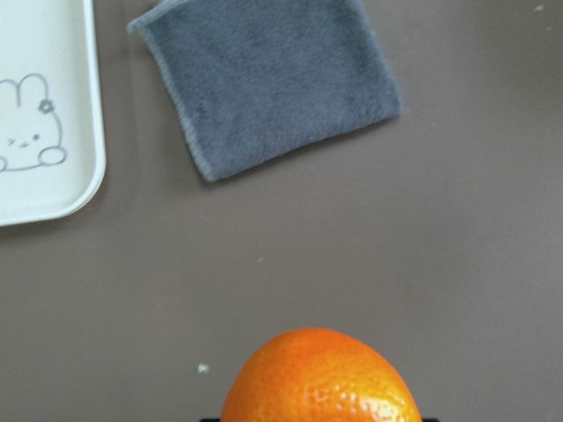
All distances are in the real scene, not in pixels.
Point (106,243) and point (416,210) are 19 centimeters apart.
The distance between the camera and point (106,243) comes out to 25 centimeters.
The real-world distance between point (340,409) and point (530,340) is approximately 15 centimeters.
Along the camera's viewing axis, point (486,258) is 23 centimeters out.
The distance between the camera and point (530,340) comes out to 22 centimeters.
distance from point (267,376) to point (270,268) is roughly 11 centimeters
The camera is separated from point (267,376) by 13 centimeters.
